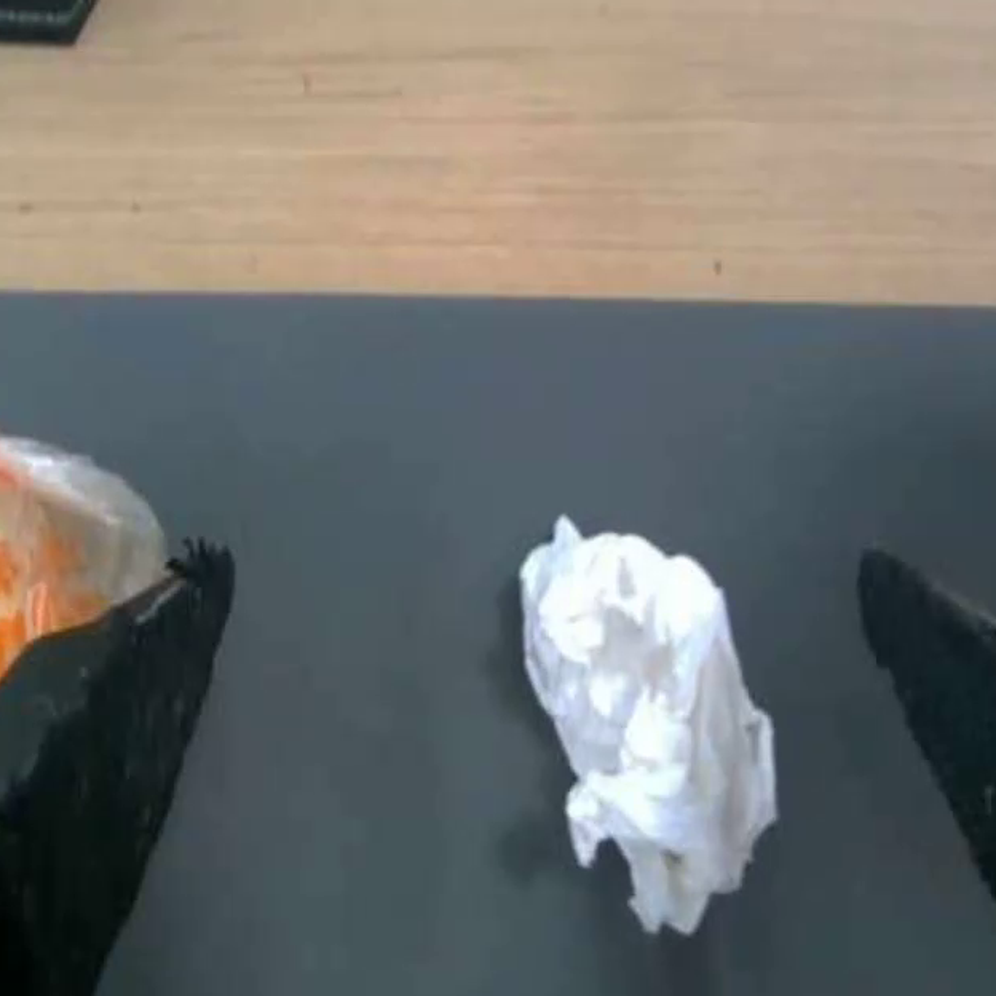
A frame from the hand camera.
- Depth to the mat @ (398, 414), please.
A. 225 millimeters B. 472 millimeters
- A
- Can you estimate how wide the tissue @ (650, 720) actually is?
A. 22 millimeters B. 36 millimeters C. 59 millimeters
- B
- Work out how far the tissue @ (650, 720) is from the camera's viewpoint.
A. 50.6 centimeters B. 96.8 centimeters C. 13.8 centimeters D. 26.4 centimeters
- C
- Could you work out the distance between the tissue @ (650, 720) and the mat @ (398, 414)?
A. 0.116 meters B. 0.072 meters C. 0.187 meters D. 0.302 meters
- A
